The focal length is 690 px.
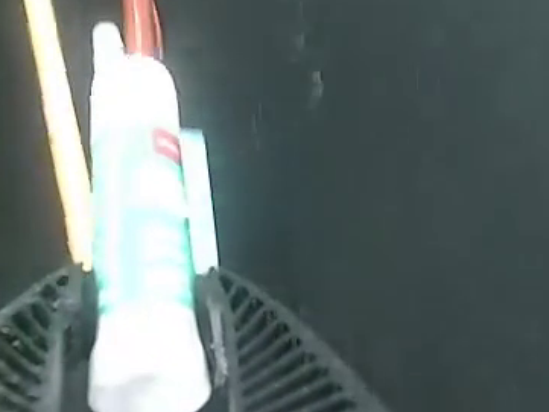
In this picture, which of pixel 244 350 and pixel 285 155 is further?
pixel 285 155

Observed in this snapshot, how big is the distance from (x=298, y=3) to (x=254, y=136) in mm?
75

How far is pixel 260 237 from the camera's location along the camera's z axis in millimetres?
265

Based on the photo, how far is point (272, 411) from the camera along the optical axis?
9.7 centimetres

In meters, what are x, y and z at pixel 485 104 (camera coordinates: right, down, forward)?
(0.097, -0.047, 0.333)

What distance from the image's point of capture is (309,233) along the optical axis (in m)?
0.274

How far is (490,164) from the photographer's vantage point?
0.320m

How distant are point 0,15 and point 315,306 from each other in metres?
0.165

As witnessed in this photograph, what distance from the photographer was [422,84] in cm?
32.4

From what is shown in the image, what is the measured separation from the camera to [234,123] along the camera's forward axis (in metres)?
0.280

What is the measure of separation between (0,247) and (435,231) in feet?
0.568

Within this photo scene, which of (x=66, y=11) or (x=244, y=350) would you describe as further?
(x=66, y=11)

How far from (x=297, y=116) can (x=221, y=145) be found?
0.125ft

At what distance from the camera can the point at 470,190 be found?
31.1cm

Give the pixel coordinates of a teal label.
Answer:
(143, 240)

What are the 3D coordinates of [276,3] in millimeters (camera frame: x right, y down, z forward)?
(1, -91, 311)

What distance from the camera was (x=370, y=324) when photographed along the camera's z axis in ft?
0.884

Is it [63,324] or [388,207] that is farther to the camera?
[388,207]
